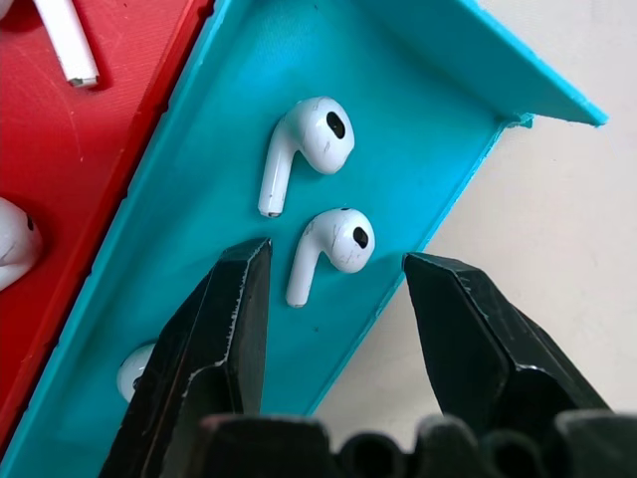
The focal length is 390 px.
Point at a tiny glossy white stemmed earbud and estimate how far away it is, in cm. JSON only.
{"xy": [329, 249], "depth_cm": 9.2}
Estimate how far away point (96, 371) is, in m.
0.098
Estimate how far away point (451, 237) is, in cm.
11.3
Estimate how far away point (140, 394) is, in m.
0.058
